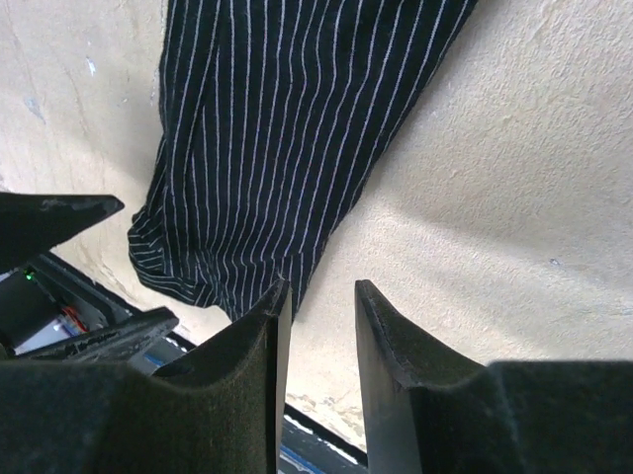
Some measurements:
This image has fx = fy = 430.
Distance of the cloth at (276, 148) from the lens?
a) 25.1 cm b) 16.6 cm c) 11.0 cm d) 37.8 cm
b)
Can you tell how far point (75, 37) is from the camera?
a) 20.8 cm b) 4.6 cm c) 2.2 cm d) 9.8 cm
a)
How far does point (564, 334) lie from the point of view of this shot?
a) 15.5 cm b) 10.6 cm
a)
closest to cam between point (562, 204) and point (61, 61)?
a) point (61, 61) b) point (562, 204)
b)
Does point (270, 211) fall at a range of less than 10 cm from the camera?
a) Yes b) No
b)
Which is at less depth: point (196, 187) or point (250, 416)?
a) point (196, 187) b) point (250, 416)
b)
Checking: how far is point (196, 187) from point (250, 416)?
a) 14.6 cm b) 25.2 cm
a)
